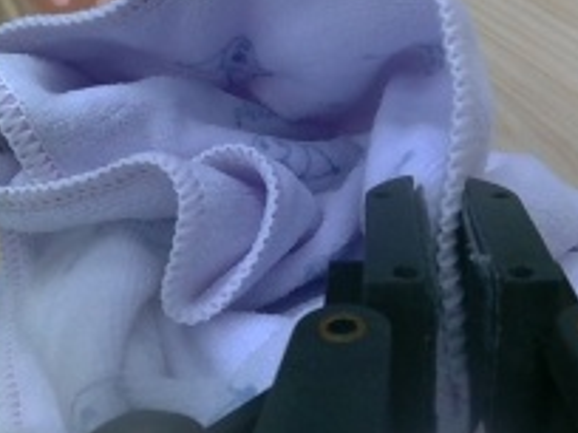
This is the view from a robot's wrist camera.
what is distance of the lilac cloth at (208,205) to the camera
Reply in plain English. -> The distance from the camera to the lilac cloth at (208,205) is 12.5 centimeters.
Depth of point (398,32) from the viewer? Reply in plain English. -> From where the picture was taken, point (398,32) is about 13.3 centimeters away.
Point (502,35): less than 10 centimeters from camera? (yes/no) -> no
